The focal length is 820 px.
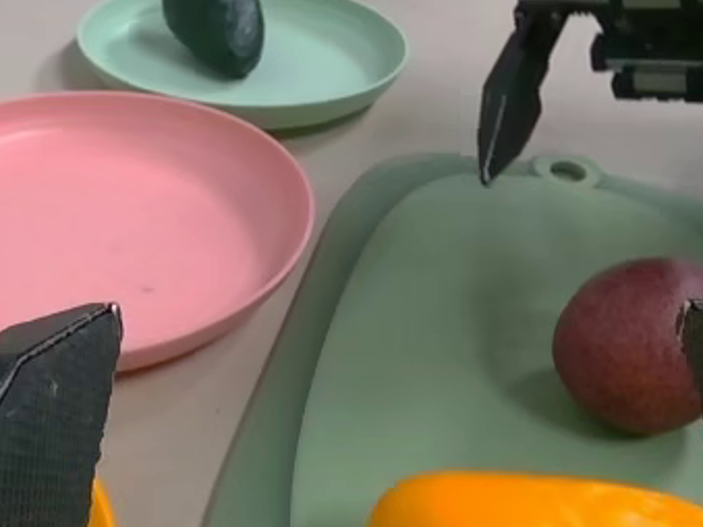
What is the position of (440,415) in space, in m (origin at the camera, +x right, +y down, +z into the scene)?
(0.029, 0.050, 0.270)

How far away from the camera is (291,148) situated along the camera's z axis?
419mm

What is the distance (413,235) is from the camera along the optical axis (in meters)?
0.355

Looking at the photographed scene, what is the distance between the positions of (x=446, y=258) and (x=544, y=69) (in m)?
0.087

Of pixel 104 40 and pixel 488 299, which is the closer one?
pixel 488 299

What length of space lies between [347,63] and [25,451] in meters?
0.461

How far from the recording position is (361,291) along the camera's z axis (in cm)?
31.9

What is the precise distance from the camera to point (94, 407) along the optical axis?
0.094 m

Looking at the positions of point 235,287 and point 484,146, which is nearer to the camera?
point 484,146

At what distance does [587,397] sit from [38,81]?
0.349 m

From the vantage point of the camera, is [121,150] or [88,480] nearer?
[88,480]

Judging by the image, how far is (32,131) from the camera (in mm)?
386

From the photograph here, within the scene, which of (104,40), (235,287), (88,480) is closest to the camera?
(88,480)

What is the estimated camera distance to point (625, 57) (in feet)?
0.955

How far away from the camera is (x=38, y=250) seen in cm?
32.3

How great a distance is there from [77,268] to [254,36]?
0.687ft

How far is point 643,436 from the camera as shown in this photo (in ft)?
0.890

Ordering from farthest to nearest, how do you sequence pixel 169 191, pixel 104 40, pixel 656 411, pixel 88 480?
pixel 104 40 > pixel 169 191 > pixel 656 411 > pixel 88 480

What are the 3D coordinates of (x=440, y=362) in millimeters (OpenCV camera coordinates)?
(31, 35, 292)

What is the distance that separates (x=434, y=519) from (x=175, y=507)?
0.090 m

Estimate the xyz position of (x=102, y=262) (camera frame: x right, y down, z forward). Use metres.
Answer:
(-0.098, 0.000, 0.320)

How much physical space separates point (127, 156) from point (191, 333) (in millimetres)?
145

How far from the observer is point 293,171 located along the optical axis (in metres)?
0.354
